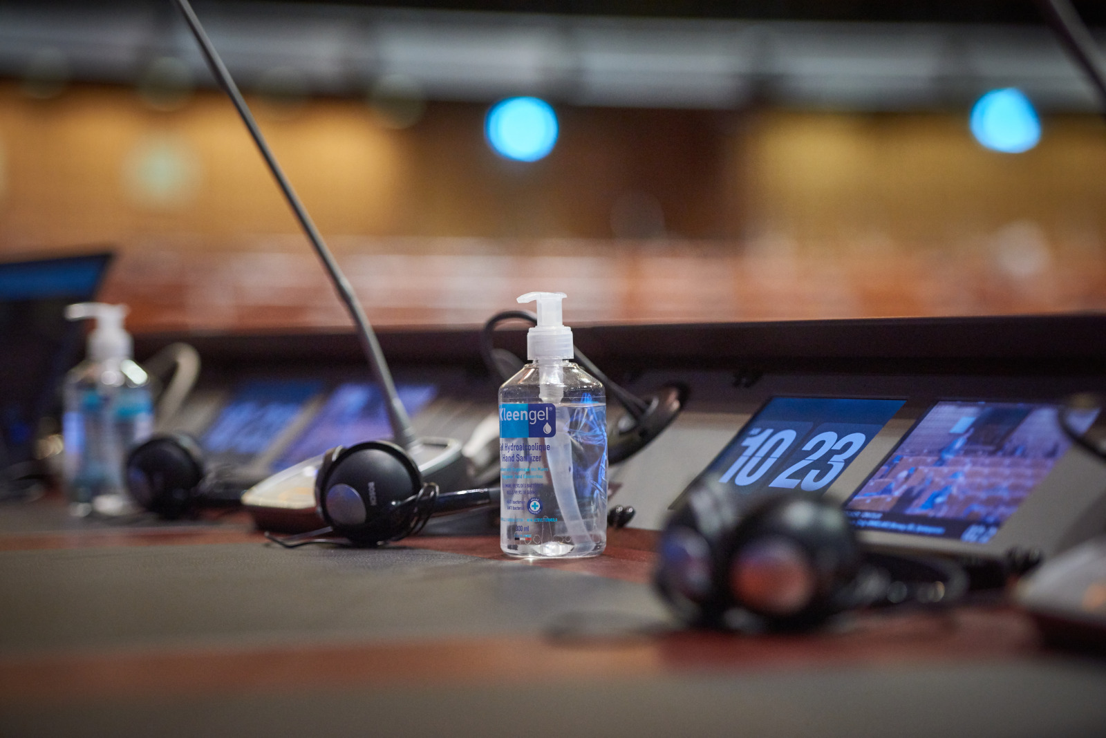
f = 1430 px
Distance of the digital clock display near [796, 446] from camera < 20 in?
(A) Yes
(B) No
B
Distance of the small sanitizer bottle near [552, 446] from camera < 25 in?
(A) Yes
(B) No
B
Distance of the bottle cap near [547, 328] from camera < 20 in?
(A) No
(B) Yes
A
Distance of the spot at [1053, 505] from camera < 76 in?
(A) Yes
(B) No
A
Distance of the digital display screen near [962, 470] from camera < 50 in?
(A) Yes
(B) No
A
Distance of the black headphone near [784, 566] from camera < 17 in?
(A) Yes
(B) No
B
